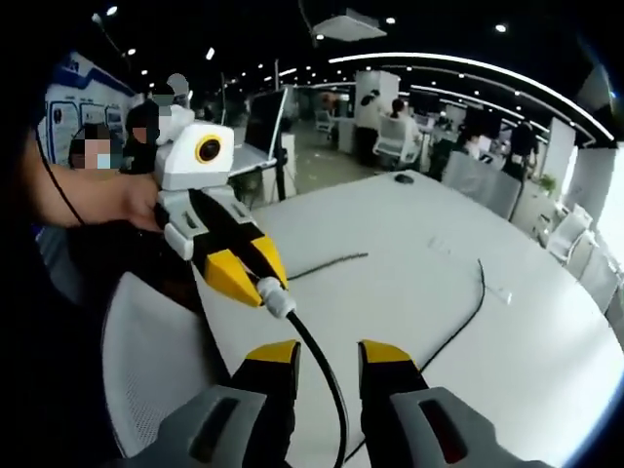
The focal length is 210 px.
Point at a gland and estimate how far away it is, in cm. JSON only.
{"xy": [277, 297], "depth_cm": 13.9}
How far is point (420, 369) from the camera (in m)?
0.28
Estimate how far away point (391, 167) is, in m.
2.98
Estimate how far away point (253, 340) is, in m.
0.32
